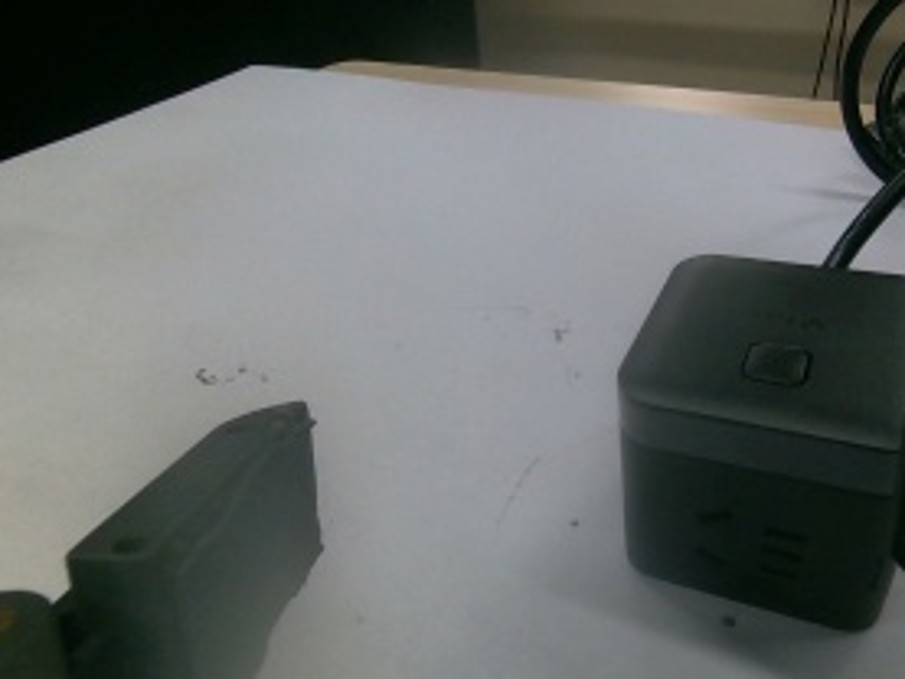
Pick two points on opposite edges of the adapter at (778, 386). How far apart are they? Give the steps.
True size ~ 7.7 cm
Edge pixels: (722, 597), (810, 269)
Size in the image = sqrt((810 - 722)**2 + (597 - 269)**2) = 340 px
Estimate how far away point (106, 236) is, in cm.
36.7
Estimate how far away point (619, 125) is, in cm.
40.6
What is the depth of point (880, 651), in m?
0.151
